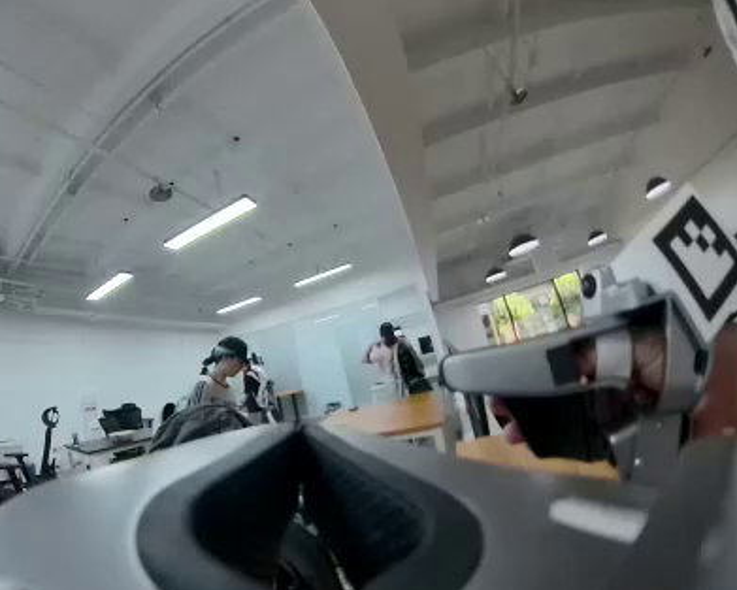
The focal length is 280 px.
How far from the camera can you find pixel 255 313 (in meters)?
6.329

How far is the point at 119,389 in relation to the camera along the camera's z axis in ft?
12.574

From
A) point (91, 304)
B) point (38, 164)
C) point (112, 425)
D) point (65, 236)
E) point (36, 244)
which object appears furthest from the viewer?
point (91, 304)

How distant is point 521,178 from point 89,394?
352.73 inches

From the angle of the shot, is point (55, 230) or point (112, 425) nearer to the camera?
point (55, 230)

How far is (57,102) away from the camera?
107.6 centimetres

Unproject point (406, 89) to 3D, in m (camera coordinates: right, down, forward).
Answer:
(0.186, -0.809, 1.006)

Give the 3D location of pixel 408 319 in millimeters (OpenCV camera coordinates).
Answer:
(858, 527, 6268)

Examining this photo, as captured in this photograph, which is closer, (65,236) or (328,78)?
(328,78)

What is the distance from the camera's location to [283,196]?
388.6 cm

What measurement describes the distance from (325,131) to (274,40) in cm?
125.4

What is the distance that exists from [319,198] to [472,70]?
268.7 cm

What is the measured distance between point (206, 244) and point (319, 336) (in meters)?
3.080

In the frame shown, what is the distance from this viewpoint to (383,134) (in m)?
1.224

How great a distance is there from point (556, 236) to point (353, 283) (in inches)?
211.51

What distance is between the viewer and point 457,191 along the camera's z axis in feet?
16.297

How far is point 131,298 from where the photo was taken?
4.270 metres

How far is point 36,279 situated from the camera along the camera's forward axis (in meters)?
2.519

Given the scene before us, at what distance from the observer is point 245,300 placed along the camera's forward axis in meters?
6.119

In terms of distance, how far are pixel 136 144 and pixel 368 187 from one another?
10.763ft

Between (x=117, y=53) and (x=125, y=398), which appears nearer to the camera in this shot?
(x=117, y=53)

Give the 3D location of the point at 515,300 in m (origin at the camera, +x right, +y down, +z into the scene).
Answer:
(3.529, 0.148, 6.790)

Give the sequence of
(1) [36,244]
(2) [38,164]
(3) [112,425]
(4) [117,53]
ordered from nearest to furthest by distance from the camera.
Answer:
(4) [117,53] < (2) [38,164] < (1) [36,244] < (3) [112,425]
